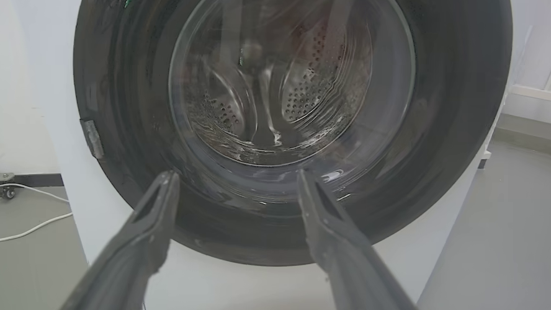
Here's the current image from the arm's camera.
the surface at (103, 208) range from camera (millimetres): 407
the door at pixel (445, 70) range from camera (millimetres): 372
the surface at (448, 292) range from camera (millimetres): 732
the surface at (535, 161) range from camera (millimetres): 1361
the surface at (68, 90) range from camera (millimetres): 327
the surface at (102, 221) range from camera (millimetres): 416
